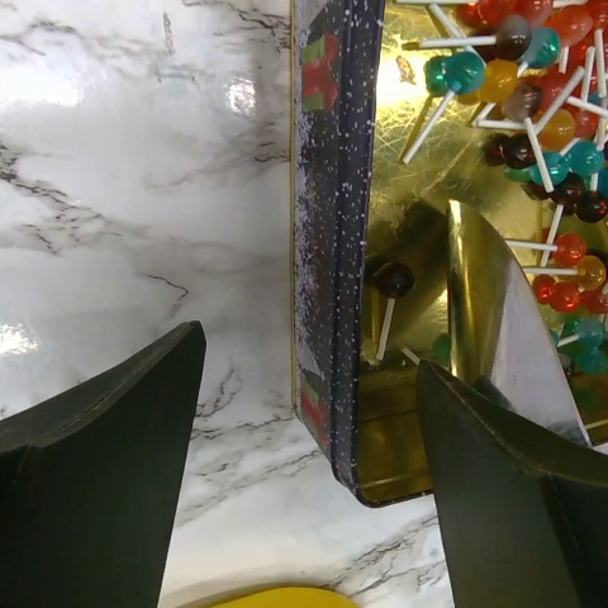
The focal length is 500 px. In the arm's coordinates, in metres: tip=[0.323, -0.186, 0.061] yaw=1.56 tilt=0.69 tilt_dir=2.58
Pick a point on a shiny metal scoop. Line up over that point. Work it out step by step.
Shiny metal scoop: pixel (503, 348)
Going straight down, the gripper lands at: (264, 328)
Error right in the image ≈ 0.062 m
Error up in the image ≈ 0.003 m
Image right, in the arm's axes = (cos(yaw), sin(yaw)) = (cos(1.56), sin(1.56)) = (0.011, 1.000)
Image up, in the arm's axes = (-sin(yaw), cos(yaw)) = (-1.000, 0.011)
Move = error right × image right + error up × image up = 0.062 × (0.011, 1.000) + 0.003 × (-1.000, 0.011) = (-0.002, 0.062) m
New position = tip + move = (0.323, -0.186) + (-0.002, 0.062) = (0.321, -0.124) m
Distance to move = √((-0.002)² + 0.062²) = 0.062 m
Already lined up (within 0.02 m)? 0.062 ≥ 0.02, so no
